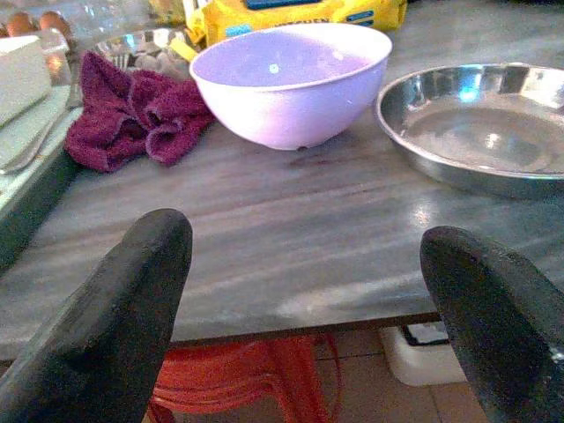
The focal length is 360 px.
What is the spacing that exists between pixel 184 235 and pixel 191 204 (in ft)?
0.452

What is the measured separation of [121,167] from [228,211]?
0.360 feet

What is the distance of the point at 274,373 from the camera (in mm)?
442

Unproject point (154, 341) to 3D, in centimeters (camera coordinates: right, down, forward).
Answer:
(-2.8, 2.7, 7.4)

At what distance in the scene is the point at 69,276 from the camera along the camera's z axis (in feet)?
0.631

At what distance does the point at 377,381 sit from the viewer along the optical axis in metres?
0.816

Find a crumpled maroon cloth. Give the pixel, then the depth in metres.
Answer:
[133,119], 0.270 metres

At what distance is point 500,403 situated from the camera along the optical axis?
0.223ft

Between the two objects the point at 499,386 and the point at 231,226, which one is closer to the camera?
the point at 499,386

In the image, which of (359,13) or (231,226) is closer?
(231,226)

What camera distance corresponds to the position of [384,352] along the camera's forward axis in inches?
33.78

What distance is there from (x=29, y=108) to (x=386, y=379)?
832mm

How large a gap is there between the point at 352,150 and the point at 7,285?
22.2 centimetres

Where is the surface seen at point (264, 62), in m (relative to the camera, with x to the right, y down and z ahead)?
(-0.017, -0.119, 0.282)

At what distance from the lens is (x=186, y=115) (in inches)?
10.78

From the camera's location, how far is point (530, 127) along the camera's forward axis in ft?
0.767

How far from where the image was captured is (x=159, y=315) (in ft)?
0.248

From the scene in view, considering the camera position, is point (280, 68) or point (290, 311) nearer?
point (290, 311)
